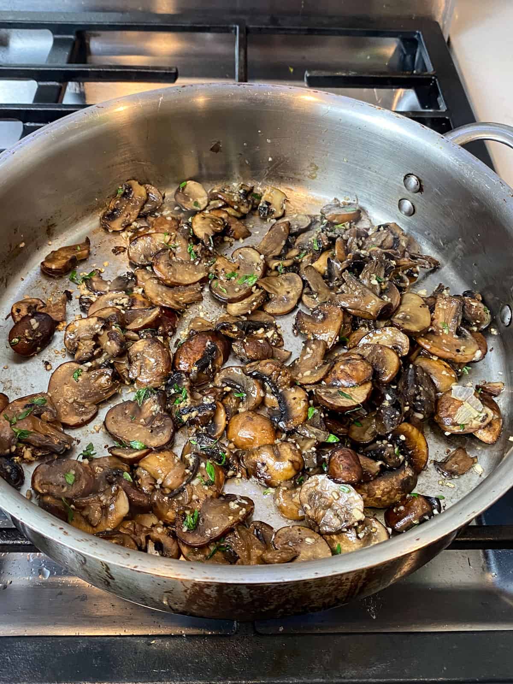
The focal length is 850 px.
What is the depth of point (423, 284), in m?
0.535
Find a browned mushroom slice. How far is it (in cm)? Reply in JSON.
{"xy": [213, 519], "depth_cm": 40.7}
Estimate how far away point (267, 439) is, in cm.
44.6
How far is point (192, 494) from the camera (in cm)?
42.0
